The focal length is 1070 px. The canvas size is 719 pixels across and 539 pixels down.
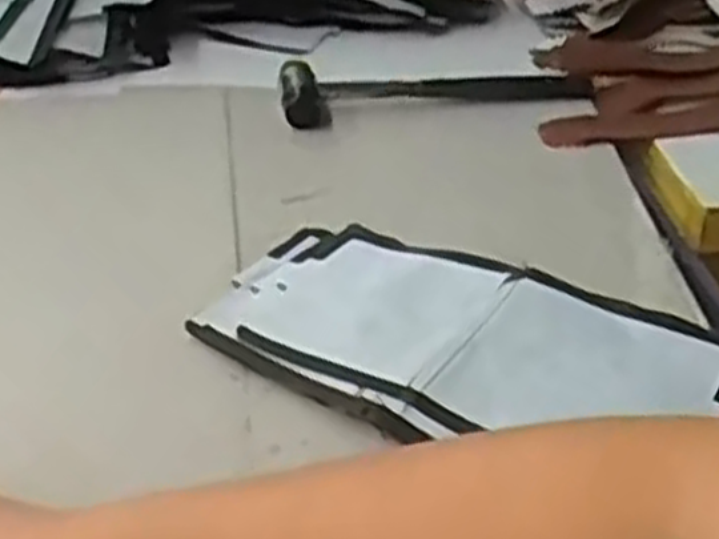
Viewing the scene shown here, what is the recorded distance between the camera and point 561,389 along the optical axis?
20.45 inches

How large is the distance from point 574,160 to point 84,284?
0.337m

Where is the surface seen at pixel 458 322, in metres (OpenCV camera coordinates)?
(0.052, 0.028, 0.556)

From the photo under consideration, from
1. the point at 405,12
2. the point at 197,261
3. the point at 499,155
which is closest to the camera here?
the point at 197,261

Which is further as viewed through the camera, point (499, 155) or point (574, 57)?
point (574, 57)

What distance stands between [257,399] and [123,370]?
78 mm

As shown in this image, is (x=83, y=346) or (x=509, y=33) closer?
(x=83, y=346)

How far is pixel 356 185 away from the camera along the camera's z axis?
0.740 m

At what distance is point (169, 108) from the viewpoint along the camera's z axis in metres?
0.826

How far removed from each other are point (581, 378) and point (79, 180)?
1.297ft

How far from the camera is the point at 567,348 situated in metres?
0.544

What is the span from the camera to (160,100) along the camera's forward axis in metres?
0.838

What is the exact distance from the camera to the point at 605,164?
73.2 centimetres

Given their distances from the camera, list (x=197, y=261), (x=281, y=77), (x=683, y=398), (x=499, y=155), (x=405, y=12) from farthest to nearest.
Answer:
1. (x=405, y=12)
2. (x=281, y=77)
3. (x=499, y=155)
4. (x=197, y=261)
5. (x=683, y=398)

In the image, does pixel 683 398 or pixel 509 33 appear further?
pixel 509 33

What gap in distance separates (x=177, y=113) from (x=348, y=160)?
0.498ft

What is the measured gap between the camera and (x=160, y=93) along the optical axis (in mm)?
843

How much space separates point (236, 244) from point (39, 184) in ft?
0.560

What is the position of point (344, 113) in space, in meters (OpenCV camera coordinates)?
(-0.011, -0.116, 0.802)

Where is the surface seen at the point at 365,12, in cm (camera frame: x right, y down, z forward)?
(0.5, -22.3, 93.6)

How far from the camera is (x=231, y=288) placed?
610 mm

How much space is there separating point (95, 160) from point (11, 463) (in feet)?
1.071

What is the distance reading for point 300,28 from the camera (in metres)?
0.952
